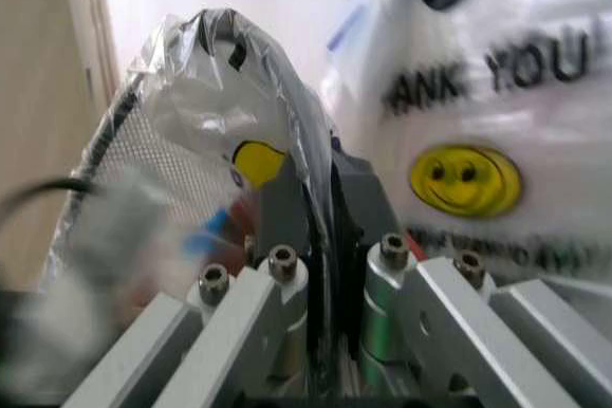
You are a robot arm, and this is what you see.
Check the length of the smiley near <460, 180>. (in cm) Answer: 11.8 cm
What distance separates the smiley near <460, 180> from the camera in cm? Answer: 37.6 cm
